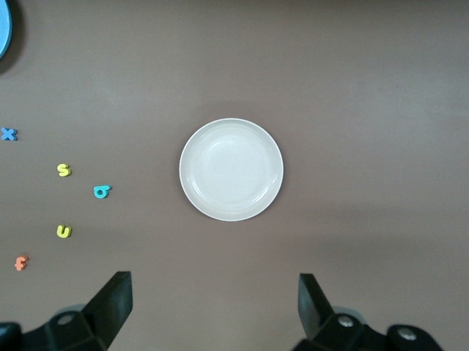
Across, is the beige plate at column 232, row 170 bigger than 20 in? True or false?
false
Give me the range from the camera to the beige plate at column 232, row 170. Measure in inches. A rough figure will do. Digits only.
22
